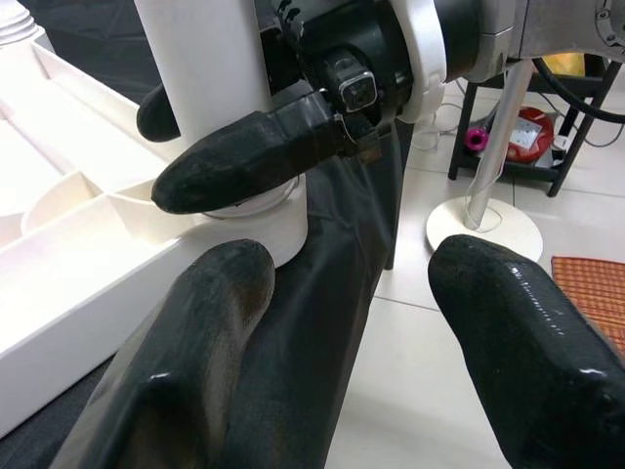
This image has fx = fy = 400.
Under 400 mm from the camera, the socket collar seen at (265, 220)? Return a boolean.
true
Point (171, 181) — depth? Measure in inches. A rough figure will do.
It's roughly 5 in from the lens.
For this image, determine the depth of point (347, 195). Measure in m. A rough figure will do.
Estimated at 0.23 m.
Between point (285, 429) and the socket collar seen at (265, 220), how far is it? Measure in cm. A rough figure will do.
8 cm or so.
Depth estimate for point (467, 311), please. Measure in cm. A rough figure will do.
8 cm or so.
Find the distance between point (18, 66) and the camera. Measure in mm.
That's 290 mm.
